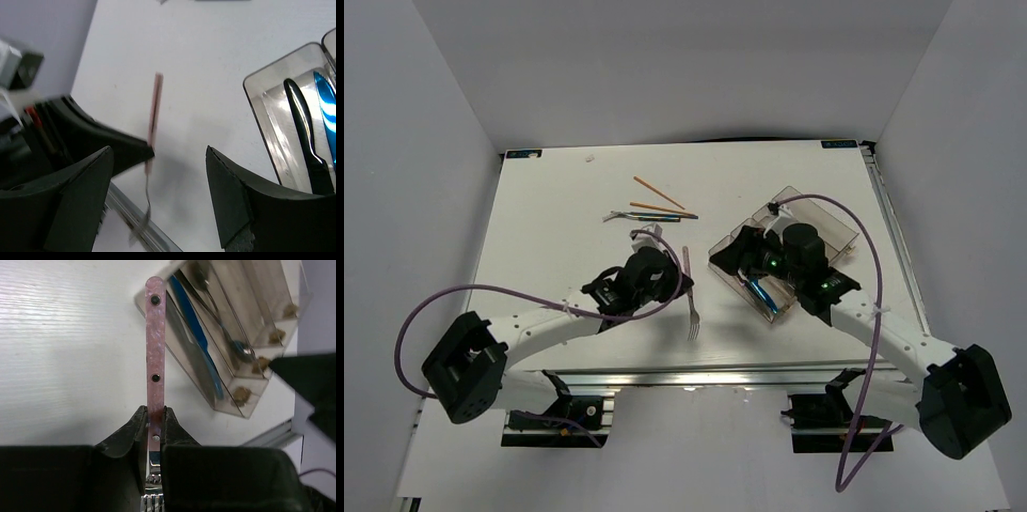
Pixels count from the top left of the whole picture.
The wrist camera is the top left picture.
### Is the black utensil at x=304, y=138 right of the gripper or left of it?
right

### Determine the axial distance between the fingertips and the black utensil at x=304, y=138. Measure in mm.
57 mm

